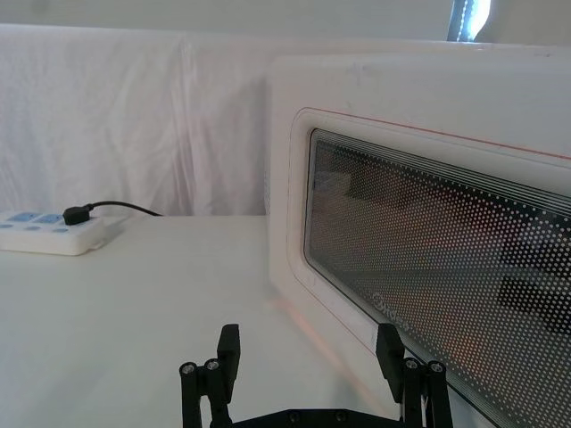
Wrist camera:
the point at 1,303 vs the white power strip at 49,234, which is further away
The white power strip at 49,234 is farther.

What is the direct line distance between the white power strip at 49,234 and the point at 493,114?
~0.524 m

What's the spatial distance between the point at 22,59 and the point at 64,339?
Around 0.497 m.

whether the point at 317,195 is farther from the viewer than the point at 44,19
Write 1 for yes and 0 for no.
0

